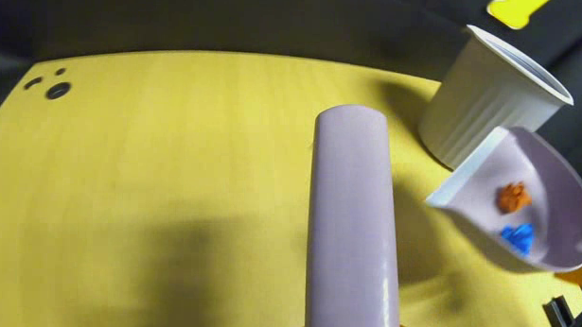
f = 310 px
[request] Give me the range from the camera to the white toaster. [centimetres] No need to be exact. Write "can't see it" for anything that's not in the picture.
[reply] can't see it
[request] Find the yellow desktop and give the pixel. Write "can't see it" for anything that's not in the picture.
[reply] (142,223)
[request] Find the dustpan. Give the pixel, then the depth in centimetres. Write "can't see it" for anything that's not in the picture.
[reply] (550,218), 24 cm
